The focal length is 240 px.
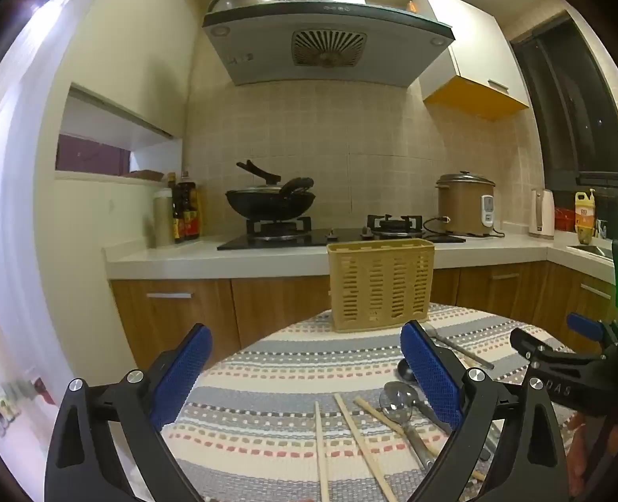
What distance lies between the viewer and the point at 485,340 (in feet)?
1.003

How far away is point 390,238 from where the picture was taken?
0.739 m

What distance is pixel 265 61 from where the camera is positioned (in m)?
0.804

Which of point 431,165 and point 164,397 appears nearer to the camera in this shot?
point 164,397

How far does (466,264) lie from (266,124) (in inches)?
39.70

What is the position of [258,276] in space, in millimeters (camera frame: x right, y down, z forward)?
(-113, 57, 535)

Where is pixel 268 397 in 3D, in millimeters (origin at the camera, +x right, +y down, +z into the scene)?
(-49, 179, 256)

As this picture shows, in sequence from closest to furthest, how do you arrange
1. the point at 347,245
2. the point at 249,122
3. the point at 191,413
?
the point at 191,413 < the point at 347,245 < the point at 249,122

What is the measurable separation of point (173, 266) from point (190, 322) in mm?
155

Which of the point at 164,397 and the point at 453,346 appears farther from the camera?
the point at 453,346

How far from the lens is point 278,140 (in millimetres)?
1048

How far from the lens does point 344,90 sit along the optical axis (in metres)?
1.010

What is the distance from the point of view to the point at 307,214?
3.640 ft

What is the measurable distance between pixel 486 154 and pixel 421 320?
51.01 inches

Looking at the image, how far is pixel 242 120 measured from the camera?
102.1cm

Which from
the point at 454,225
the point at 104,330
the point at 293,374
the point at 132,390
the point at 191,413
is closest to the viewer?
the point at 132,390

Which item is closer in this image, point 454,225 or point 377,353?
point 377,353

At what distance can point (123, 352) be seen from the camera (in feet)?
1.773

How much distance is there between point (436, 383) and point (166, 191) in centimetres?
84.9

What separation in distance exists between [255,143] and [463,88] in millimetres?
1043

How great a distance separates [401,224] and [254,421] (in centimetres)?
77.1

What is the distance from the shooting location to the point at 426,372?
0.265 feet

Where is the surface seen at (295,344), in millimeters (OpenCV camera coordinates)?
(-21, 152, 375)
